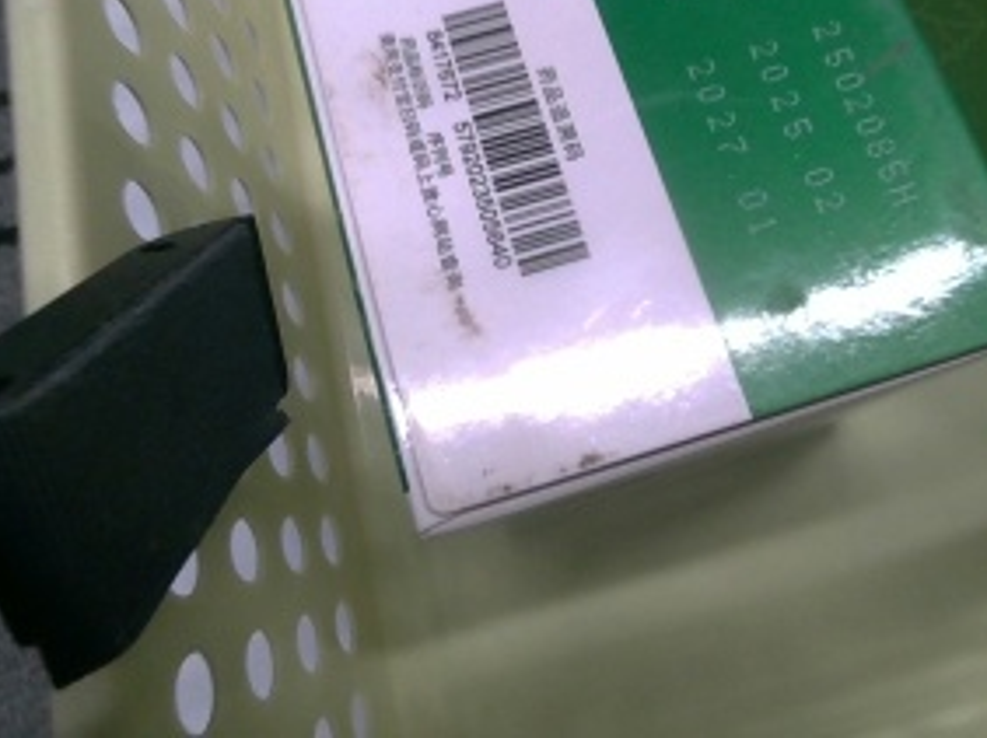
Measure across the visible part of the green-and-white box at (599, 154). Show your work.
Actual span: about 7.4 cm
Opposite edges: (345, 225), (928, 63)
Apparent span = sqrt((928 - 345)^2 + (225 - 63)^2) = 605 px
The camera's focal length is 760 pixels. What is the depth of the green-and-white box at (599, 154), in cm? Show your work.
Distance = focal length * actual span / apparent span = 760 * 7.4 / 605 = 9.3 cm
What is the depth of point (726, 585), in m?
0.15
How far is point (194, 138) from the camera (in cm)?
11.3
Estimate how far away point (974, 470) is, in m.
0.16
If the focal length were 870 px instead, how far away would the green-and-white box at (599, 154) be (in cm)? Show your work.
Distance = focal length * actual span / apparent span = 870 * 7.4 / 605 = 10.6 cm
